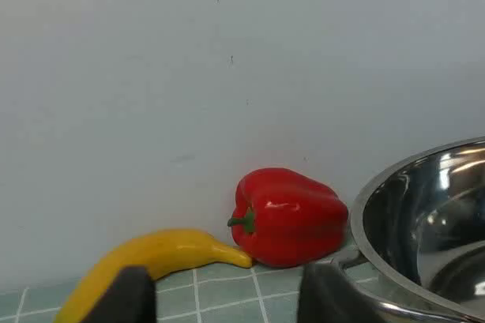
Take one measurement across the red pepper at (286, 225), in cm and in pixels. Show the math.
Real size ~ 7.9 cm
Edge pixels: (277, 266), (299, 173)
Size in the image = sqrt((299 - 277)**2 + (266 - 173)**2) = 96 px
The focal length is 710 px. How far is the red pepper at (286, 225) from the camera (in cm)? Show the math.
Distance from the camera = focal length * real size / size in the image = 710 * 7.9 / 96 = 58.4 cm
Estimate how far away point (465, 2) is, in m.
0.583
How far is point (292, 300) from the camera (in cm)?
55.5
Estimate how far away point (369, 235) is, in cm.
46.2
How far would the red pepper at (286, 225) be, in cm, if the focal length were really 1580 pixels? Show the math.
Distance from the camera = focal length * real size / size in the image = 1580 * 7.9 / 96 = 130.0 cm
